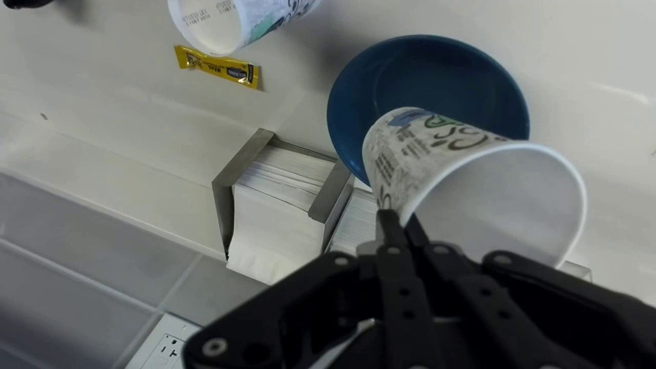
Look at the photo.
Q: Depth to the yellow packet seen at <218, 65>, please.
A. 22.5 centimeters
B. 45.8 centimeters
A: B
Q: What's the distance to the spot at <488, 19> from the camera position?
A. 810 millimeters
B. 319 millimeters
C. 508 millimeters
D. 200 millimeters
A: B
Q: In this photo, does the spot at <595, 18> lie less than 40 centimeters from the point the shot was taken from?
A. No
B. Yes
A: B
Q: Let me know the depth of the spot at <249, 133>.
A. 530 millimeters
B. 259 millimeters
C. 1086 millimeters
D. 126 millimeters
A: A
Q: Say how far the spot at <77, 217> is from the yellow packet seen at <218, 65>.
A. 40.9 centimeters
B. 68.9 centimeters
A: A
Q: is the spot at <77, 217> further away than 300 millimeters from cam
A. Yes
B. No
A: A
